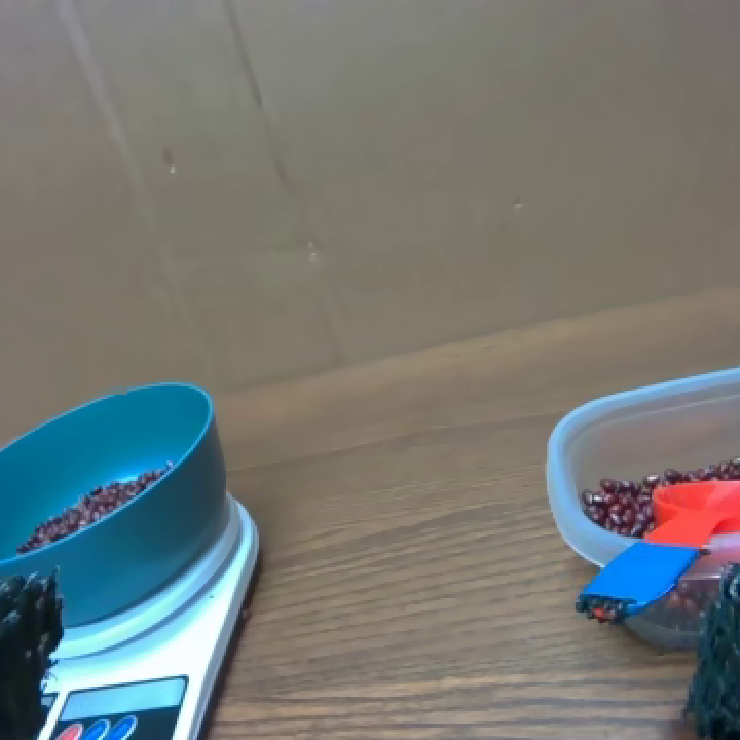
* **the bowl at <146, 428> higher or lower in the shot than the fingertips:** higher
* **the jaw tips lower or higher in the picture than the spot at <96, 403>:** lower
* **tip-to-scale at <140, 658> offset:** left 0.125 m, then down 0.203 m, then forward 0.172 m
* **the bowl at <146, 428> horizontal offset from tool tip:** left 0.162 m
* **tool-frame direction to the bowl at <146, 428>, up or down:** down
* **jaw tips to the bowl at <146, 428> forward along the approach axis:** 0.317 m
